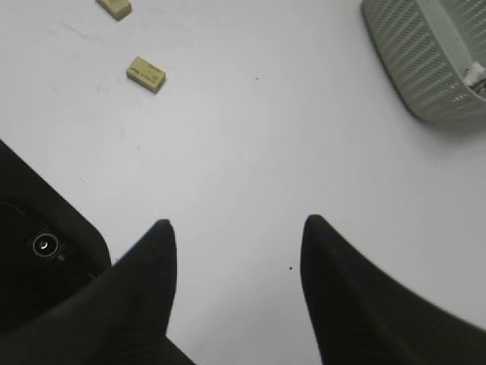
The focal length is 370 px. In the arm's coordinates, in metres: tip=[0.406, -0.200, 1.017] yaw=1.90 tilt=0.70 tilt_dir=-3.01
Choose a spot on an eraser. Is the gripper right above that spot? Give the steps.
Eraser: pixel (146, 75)
Spot straight below the gripper: (194, 261)
Error right in the image ≈ -0.050 m
Error up in the image ≈ 0.176 m
Image right, in the arm's axes = (cos(yaw), sin(yaw)) = (cos(1.90), sin(1.90)) = (-0.323, 0.946)
Image up, in the arm's axes = (-sin(yaw), cos(yaw)) = (-0.946, -0.323)
Move = error right × image right + error up × image up = -0.050 × (-0.323, 0.946) + 0.176 × (-0.946, -0.323) = (-0.150, -0.104) m
New position = tip + move = (0.406, -0.200) + (-0.150, -0.104) = (0.256, -0.304) m
Distance to move = √((-0.150)² + (-0.104)²) = 0.183 m
Lined up (within 0.02 m)? 0.183 ≥ 0.02, so no
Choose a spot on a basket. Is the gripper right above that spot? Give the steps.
Basket: pixel (425, 61)
Spot straight below the gripper: (194, 261)
Error right in the image ≈ 0.220 m
Error up in the image ≈ 0.189 m
Image right, in the arm's axes = (cos(yaw), sin(yaw)) = (cos(1.90), sin(1.90)) = (-0.323, 0.946)
Image up, in the arm's axes = (-sin(yaw), cos(yaw)) = (-0.946, -0.323)
Move = error right × image right + error up × image up = 0.220 × (-0.323, 0.946) + 0.189 × (-0.946, -0.323) = (-0.250, 0.147) m
New position = tip + move = (0.406, -0.200) + (-0.250, 0.147) = (0.156, -0.053) m
Distance to move = √((-0.250)² + 0.147²) = 0.290 m
Lined up (within 0.02 m)? 0.290 ≥ 0.02, so no
